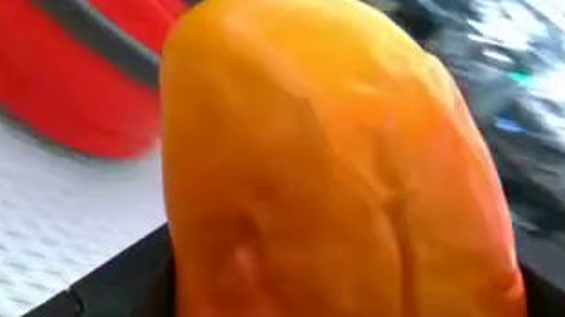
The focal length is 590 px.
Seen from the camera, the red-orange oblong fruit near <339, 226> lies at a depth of 7.1 centimeters.
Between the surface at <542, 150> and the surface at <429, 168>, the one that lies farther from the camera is the surface at <542, 150>.
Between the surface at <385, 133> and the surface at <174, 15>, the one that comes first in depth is the surface at <385, 133>.
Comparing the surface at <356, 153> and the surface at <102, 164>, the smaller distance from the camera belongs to the surface at <356, 153>.
